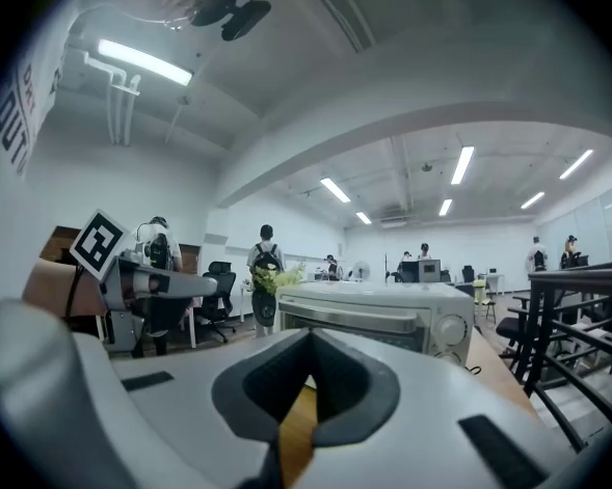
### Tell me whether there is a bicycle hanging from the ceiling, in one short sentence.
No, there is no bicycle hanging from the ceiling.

### From the camera, how far is the oven at (378, 311) in m?
0.25 metres

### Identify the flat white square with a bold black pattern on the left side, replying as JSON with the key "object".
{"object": "fiducial marker"}

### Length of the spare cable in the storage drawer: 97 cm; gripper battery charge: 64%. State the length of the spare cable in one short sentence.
The spare cable is 97 cm long.

### Estimate depth: the point at (391, 251). Answer in m.
5.69 metres

### I'm trying to tell which is farther from the camera, the point at (437, 148) or the point at (451, 247).
the point at (451, 247)

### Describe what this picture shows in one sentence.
A wide-angle view past a gripper shows a white toaster oven on a table in a large white-walled room, with several people and chairs in the background.

